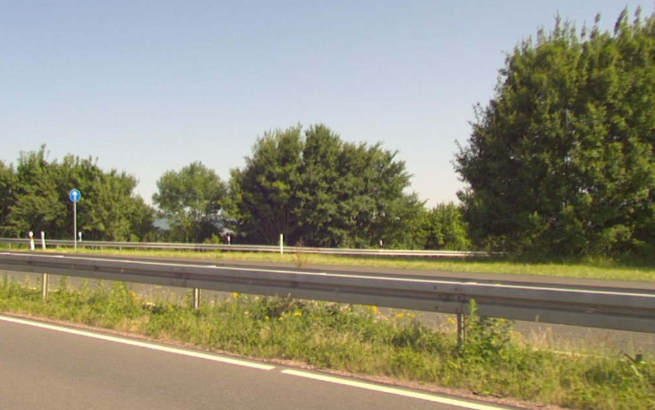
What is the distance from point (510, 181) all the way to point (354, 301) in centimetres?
2278

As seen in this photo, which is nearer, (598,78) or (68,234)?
(598,78)

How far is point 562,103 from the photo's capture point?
26607mm

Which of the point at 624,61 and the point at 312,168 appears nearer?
the point at 624,61

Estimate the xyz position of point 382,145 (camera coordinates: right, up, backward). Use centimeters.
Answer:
(369, 405, -4616)

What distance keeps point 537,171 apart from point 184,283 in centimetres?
2010

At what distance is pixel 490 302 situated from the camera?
659cm

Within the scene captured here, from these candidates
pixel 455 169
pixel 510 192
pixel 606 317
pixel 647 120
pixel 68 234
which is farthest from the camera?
pixel 68 234

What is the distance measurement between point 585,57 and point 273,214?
23.4 meters

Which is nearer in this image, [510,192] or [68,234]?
[510,192]

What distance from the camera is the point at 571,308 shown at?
6.10 m

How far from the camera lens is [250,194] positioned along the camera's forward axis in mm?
45571

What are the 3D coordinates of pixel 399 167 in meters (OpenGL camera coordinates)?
(4.94, 2.59, -46.95)

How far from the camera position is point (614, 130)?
84.9 ft

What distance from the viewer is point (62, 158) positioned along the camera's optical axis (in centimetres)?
4675

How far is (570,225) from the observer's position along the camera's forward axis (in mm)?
25496

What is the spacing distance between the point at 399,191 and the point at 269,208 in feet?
30.1

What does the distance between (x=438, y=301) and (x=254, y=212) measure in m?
39.7

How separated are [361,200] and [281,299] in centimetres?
3750

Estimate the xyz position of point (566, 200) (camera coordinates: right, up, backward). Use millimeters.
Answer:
(9529, 163, -27865)

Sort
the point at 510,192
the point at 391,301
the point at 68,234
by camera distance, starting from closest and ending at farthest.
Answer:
the point at 391,301 → the point at 510,192 → the point at 68,234

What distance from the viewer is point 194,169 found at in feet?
157

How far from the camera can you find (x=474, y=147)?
3213cm
